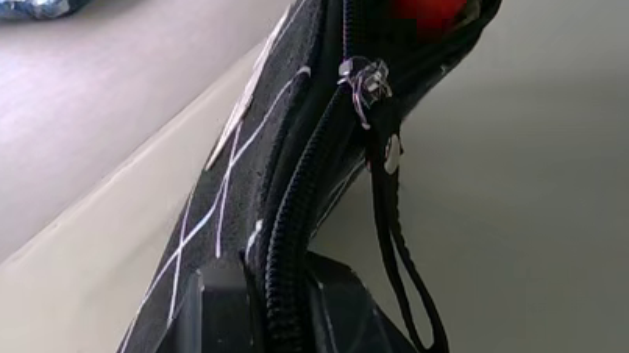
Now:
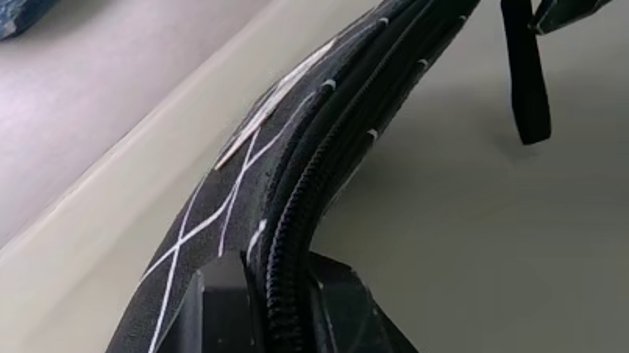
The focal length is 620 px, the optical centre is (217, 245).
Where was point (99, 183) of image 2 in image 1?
[154, 157]
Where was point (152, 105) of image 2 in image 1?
[205, 85]
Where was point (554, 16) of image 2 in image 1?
moved
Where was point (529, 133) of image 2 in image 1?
moved
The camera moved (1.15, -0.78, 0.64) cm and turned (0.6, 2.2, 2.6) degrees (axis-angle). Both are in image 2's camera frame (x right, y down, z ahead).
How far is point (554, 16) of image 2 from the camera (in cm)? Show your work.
Match in image 1: it moved, so can't triangulate
Depth by eye: about 18.5 cm
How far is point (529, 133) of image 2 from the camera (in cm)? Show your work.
Match in image 1: it moved, so can't triangulate
Depth by eye: about 20.3 cm
